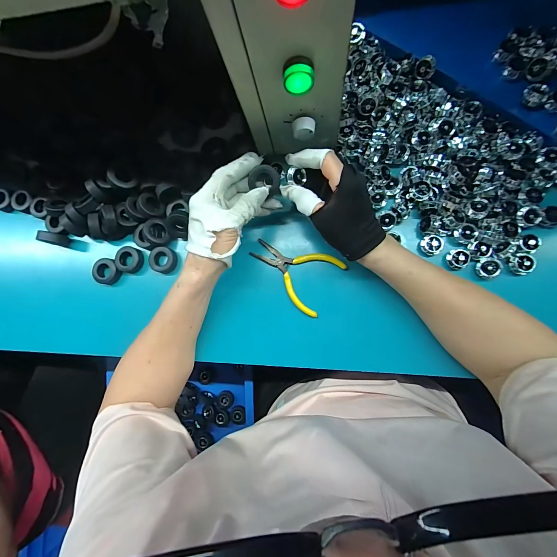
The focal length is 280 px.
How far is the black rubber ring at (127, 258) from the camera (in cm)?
39.9
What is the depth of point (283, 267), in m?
0.36
